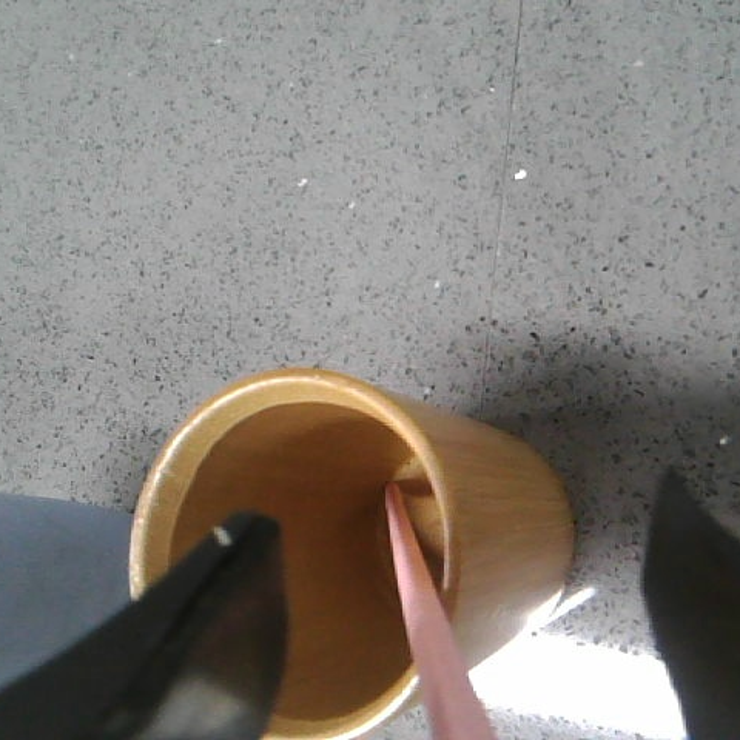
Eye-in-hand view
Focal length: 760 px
If I flick the stone at pixel (504, 232) sideways toward whichever left-or-right border of the image is closest, does it go left or right? Format: JSON
=> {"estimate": "right"}
If a horizontal line sweeps down the photo from its top edge, which would it touch first, the stone at pixel (504, 232) or the pink chopstick at pixel (421, 609)? Format: JSON
=> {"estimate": "the stone"}
If a loop walks image rows from top to bottom, which of the stone at pixel (504, 232) or the pink chopstick at pixel (421, 609) does it hit last? Format: JSON
=> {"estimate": "the pink chopstick"}
To move the stone at pixel (504, 232) off the picture by the shortest route, should it be slid left or right? Format: JSON
=> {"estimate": "right"}
Compared with the stone at pixel (504, 232), does the pink chopstick at pixel (421, 609) need the focus ring turned more toward minimum focus? Format: JSON
=> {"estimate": "yes"}
To get the yellow-brown bamboo cylinder at pixel (487, 507) out of the picture by the longest sideways route, do I slide it right or left? Format: JSON
=> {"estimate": "left"}
